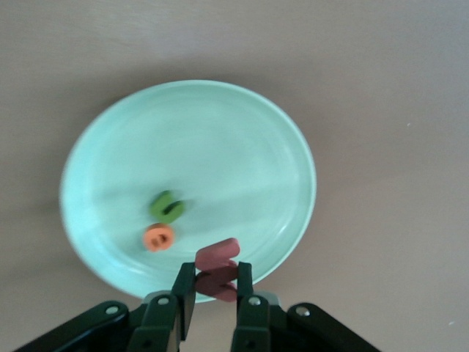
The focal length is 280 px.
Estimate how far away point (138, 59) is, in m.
0.20
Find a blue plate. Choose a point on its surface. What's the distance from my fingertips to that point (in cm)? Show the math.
Where the fingertips would meet: at (217, 280), depth ≈ 16.4 cm
Blue plate: at (209, 141), depth ≈ 22.9 cm
Ahead = object depth − fingertip depth = 22.9 − 16.4 = 6.5 cm
Right of the fingertips ≈ -1.1 cm
Down from the fingertips ≈ -8.9 cm
Straight-line distance = √(ahead² + right² + down²) = √(6.5² + (-1.1)² + (-8.9)²) = 11.1 cm
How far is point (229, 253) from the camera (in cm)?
15.0
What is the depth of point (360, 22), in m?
0.22
